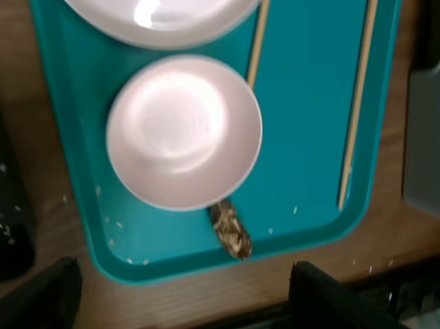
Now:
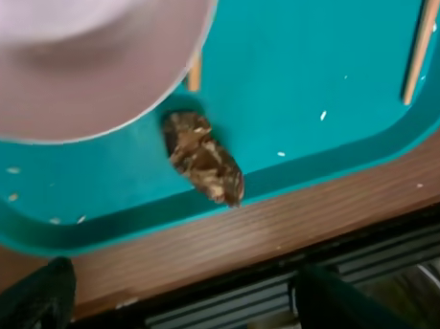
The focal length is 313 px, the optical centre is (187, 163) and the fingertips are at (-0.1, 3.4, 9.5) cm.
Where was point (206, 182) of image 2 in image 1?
[231, 241]
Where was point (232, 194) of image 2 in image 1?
[245, 250]
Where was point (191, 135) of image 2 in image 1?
[226, 213]
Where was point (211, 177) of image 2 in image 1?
[234, 238]
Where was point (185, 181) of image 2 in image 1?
[216, 241]
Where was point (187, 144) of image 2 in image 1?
[223, 218]
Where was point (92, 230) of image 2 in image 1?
[152, 269]
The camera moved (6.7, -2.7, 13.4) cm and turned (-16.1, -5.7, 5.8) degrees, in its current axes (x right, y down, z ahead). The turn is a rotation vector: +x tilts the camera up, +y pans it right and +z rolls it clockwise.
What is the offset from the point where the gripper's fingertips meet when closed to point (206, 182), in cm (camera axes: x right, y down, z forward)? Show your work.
In image 1: (231, 241)
Lens distortion: small
Corrected for the turn = (231, 241) rotated by (16.1, 5.7, -5.8) degrees = (265, 146)
Parallax in x = 265 - 206 = 59 px
Pixels from centre = 265 - 187 = 78 px
Depth = (focal length * move right - pixels from centre * move ahead) / parallax = (313 * 6.7 - 78 * 13.4) / 59 = (2097.1 - 1045.2) / 59 = 1051.9 / 59 = 17.8 cm
Right of the camera = (x - centre x) * depth / focal length = (206 - 187) * 17.8 / 313 = 1.1 cm
Down from the camera = (y - centre y) * depth / focal length = (182 - 163) * 17.8 / 313 = 1.1 cm
Offset = (right, down, depth) - fingertips = (1.1, 1.1, 17.8) - (-0.1, 3.4, 9.5) = (1.2, -2.3, 8.3) cm
Is that point where the fingertips would close? no
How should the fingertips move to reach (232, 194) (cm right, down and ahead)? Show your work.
In image 1: (245, 250)
Lens distortion: small
Corrected for the turn = (245, 250) rotated by (16.1, 5.7, -5.8) degrees = (280, 153)
Parallax in x = 280 - 232 = 48 px
Pixels from centre = 280 - 187 = 93 px
Depth = (focal length * move right - pixels from centre * move ahead) / parallax = (313 * 6.7 - 93 * 13.4) / 48 = (2097.1 - 1246.2) / 48 = 850.9 / 48 = 17.7 cm
Right of the camera = (x - centre x) * depth / focal length = (232 - 187) * 17.7 / 313 = 2.5 cm
Down from the camera = (y - centre y) * depth / focal length = (194 - 163) * 17.7 / 313 = 1.8 cm
Offset = (right, down, depth) - fingertips = (2.5, 1.8, 17.7) - (-0.1, 3.4, 9.5) = (2.6, -1.6, 8.2) cm
Is that point where the fingertips would close? no
